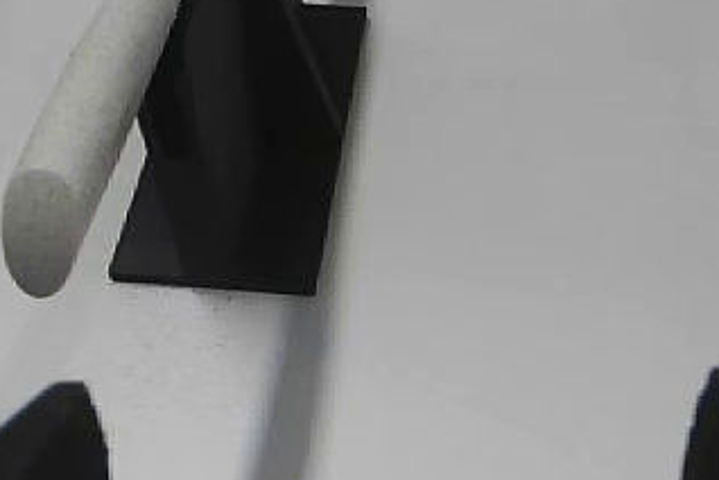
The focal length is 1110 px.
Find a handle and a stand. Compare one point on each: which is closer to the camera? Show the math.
Handle: at (105, 96), depth ≈ 27.4 cm
Stand: at (240, 139), depth ≈ 40.3 cm
Depths: 27.4 < 40.3
Closer: handle
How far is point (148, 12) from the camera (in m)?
0.30
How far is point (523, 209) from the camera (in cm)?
43.9
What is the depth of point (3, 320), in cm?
40.9
